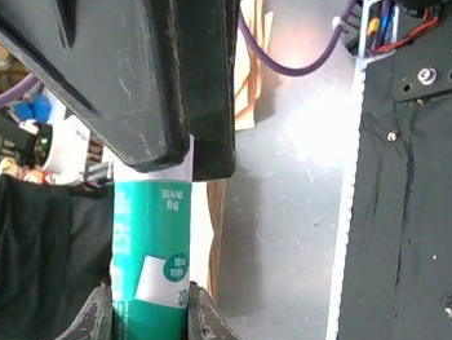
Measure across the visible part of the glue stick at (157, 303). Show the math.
Physical span ≈ 1.8 cm
Opposite edges: (114, 303), (188, 304)
Span in the image = √((188 − 114)² + (304 − 303)²) = 74 px
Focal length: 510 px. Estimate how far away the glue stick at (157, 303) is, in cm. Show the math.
Distance from the camera = focal length × physical span / span in the image = 510 × 1.8 / 74 = 12.4 cm
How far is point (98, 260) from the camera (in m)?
0.959
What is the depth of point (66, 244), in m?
0.962
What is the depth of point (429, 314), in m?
0.372
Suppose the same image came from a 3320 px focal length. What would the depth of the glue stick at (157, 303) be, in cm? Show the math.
Distance from the camera = focal length × physical span / span in the image = 3320 × 1.8 / 74 = 80.8 cm
